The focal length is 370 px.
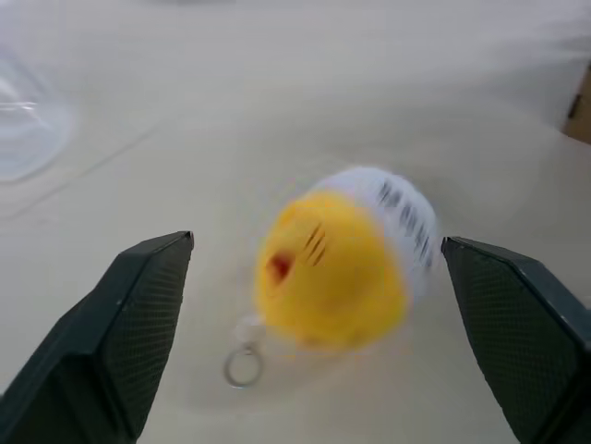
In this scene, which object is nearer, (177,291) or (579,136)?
(177,291)

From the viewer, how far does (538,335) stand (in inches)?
2.54

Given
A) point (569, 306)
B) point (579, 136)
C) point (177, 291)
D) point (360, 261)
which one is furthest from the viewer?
point (579, 136)

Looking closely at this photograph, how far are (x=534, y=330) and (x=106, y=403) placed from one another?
0.076 meters

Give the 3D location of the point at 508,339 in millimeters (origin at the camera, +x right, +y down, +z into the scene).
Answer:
(43, 23, 72)

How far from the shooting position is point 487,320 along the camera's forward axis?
81 mm

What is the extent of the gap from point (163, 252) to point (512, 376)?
0.252 ft

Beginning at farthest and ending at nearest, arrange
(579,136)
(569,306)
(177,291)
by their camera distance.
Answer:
(579,136) → (177,291) → (569,306)

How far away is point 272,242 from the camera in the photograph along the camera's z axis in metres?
0.143

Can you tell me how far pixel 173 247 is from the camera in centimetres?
8.9

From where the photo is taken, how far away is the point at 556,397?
6.0 centimetres

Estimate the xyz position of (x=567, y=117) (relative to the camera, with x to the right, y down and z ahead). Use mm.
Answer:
(187, -73, 246)

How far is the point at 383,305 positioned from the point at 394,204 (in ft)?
0.125

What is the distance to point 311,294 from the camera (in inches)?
5.19

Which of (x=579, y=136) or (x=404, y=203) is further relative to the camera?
(x=579, y=136)

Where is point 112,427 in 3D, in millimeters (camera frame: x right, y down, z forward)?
(-32, 36, 64)

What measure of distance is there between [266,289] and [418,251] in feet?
0.199

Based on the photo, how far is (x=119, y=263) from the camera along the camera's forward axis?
7.2cm

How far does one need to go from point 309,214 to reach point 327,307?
3.5 cm

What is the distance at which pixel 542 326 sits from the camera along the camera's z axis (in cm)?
6.4

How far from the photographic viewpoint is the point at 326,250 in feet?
0.416

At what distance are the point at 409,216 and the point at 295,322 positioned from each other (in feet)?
0.195
